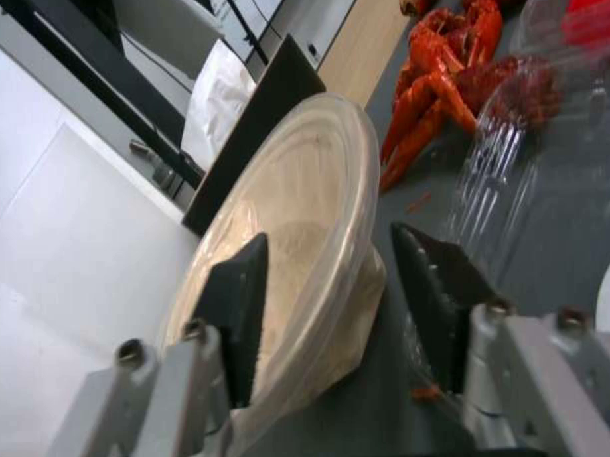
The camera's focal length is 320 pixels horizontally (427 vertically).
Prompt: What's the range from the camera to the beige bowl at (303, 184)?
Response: 20.0 centimeters

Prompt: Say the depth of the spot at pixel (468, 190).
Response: 14.0 centimeters

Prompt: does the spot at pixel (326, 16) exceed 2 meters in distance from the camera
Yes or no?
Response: yes

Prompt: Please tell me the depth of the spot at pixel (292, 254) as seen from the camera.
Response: 21.0 centimeters

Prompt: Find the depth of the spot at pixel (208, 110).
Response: 42.6 centimeters

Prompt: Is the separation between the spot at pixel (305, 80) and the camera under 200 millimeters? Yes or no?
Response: no

